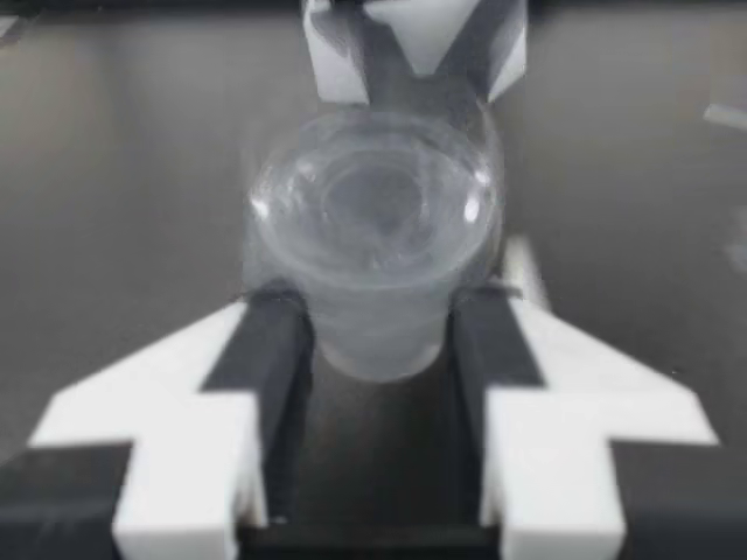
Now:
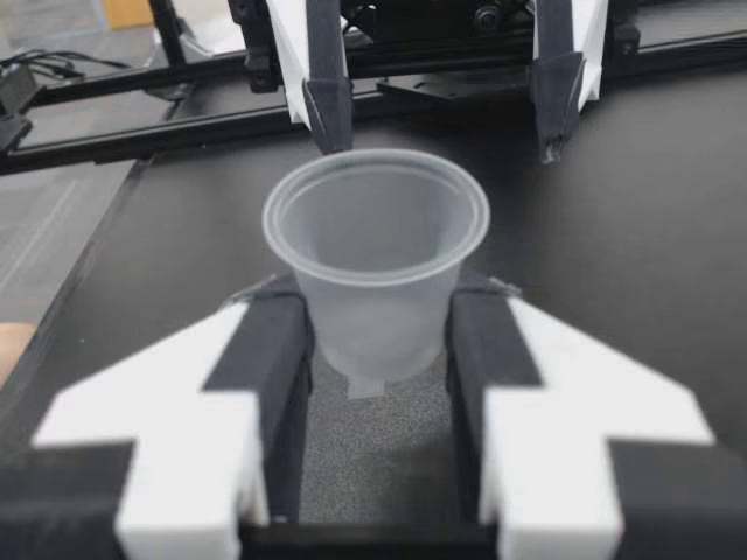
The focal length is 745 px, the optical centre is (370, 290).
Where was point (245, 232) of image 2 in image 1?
[130, 49]
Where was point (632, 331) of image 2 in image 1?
[571, 191]
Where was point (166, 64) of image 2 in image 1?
out of view
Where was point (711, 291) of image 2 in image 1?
[659, 155]
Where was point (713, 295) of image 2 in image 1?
[661, 160]
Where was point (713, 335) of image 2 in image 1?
[660, 201]
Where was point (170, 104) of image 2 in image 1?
out of view
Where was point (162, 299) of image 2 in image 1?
[19, 113]
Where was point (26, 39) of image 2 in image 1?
out of view
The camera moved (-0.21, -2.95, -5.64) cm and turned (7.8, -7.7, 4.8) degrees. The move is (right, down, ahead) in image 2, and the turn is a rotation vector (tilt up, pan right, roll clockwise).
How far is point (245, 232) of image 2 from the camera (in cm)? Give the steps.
Match in image 1: (130, 49)
Lens distortion: small
Without the rotation = (130, 49) rotated by (-7.8, 7.7, -4.8) degrees = (228, 178)
Parallax in y = 178 - 232 = -54 px
Pixels from centre = 178 - 290 = -112 px
Depth = (focal length * move down - pixels from centre * move ahead) / parallax = (745 * (-2.95) - (-112) * (-5.64)) / (-54) = (-2197.75 - 631.68) / (-54) = -2829.43 / (-54) = 52.4 cm
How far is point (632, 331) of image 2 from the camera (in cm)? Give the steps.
Match in image 1: (571, 191)
Lens distortion: small
Without the rotation = (571, 191) rotated by (-7.8, 7.7, -4.8) degrees = (675, 270)
Parallax in y = 270 - 331 = -61 px
Pixels from centre = 270 - 290 = -20 px
Depth = (focal length * move down - pixels from centre * move ahead) / parallax = (745 * (-2.95) - (-20) * (-5.64)) / (-61) = (-2197.75 - 112.8) / (-61) = -2310.55 / (-61) = 37.9 cm
